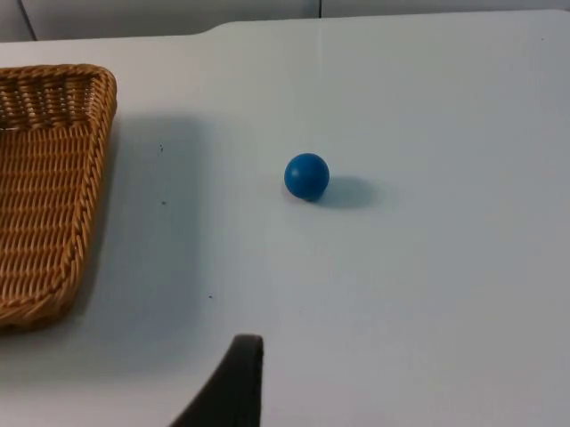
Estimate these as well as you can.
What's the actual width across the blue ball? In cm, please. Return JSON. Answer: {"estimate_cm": 4.2}
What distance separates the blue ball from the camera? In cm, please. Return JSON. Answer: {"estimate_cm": 50.2}
